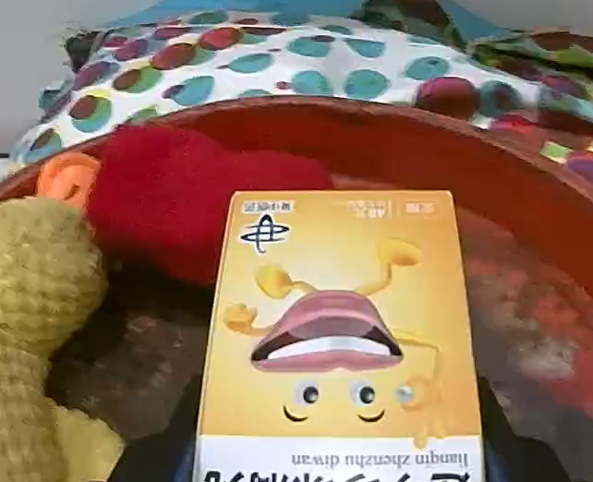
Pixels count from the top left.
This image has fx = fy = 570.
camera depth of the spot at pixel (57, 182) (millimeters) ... 223
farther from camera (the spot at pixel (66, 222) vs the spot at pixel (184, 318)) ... spot at pixel (184, 318)
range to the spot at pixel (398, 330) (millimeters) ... 105
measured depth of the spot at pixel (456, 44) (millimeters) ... 314
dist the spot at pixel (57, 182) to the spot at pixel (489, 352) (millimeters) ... 185
